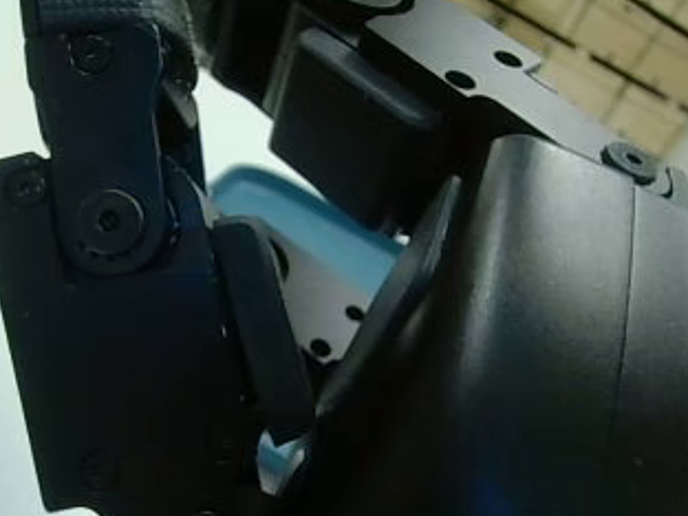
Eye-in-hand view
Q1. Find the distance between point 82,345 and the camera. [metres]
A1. About 0.074 metres.

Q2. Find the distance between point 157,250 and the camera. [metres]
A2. About 0.074 metres.

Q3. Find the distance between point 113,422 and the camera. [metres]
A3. About 0.074 metres.

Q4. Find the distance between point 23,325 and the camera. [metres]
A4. About 0.073 metres.

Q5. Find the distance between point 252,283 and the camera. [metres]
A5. About 0.078 metres.

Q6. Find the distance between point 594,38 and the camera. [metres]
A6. About 2.823 metres.

